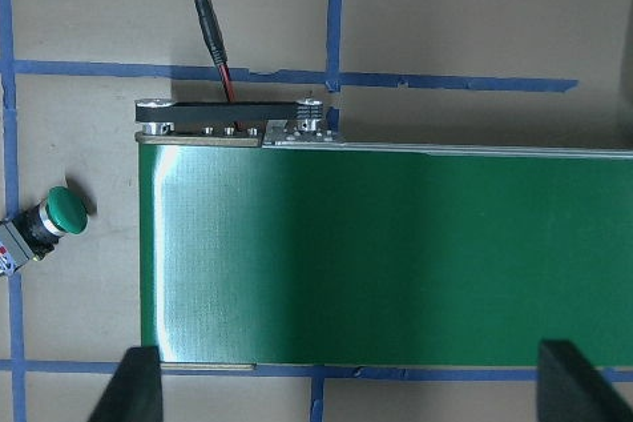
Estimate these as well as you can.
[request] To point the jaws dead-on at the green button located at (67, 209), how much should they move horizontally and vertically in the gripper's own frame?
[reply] Aligning the claw with the green button located at (67, 209) in the tool frame takes 18.3 cm to the left and 2.9 cm down.
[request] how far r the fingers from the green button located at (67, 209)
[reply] The fingertips are 34.9 cm from the green button located at (67, 209).
